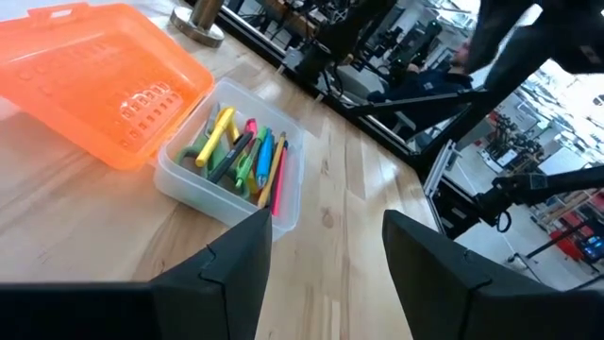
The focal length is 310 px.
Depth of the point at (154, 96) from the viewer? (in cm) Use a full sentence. The z-distance from the camera to the point at (154, 96) is 33.5 centimetres.
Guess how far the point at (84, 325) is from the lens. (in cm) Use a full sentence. The distance between the lens and the point at (84, 325) is 3.5 centimetres.
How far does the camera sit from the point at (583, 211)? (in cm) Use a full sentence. The distance from the camera to the point at (583, 211) is 337.7 centimetres.
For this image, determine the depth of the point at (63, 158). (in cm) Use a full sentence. In this image, the depth of the point at (63, 158) is roughly 22.7 centimetres.
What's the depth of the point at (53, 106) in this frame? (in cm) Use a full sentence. As far as I can tell, the point at (53, 106) is 21.1 centimetres from the camera.
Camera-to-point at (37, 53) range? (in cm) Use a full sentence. The camera's distance to the point at (37, 53) comes out to 25.3 centimetres.
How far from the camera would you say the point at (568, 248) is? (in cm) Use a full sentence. Seen from the camera, the point at (568, 248) lies at a depth of 346.6 centimetres.
